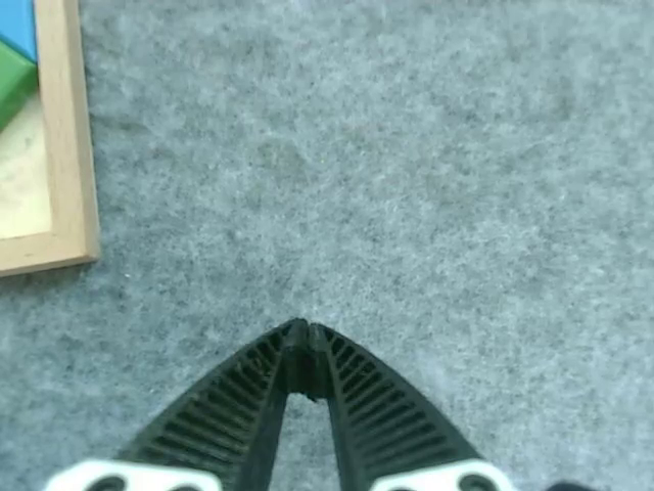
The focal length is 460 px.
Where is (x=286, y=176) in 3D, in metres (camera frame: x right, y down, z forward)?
(-0.016, -0.021, 0.141)

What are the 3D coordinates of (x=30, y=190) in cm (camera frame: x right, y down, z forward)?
(-9.3, -1.7, 13.9)

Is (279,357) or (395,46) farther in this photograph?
(395,46)

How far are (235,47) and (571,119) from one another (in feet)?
0.35

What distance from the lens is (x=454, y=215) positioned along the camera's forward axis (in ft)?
0.46

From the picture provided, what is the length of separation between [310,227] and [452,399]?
6.5 cm

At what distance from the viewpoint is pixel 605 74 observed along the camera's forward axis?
146 millimetres

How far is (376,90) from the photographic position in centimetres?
14.5

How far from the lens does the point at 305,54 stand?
0.15m

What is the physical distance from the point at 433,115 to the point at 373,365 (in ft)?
0.27

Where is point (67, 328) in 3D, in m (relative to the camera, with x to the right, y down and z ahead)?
(-0.079, 0.024, 0.135)

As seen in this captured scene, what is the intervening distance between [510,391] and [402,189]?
6.6 cm

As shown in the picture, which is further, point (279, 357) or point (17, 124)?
point (17, 124)

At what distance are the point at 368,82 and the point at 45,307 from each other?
0.12 m

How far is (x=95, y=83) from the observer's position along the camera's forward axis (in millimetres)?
147

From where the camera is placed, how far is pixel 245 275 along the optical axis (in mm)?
137

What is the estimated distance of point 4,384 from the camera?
132mm

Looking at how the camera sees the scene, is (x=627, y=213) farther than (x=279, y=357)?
Yes

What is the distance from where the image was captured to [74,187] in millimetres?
134

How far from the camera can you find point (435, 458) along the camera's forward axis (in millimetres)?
81

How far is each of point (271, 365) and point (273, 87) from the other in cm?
8.7
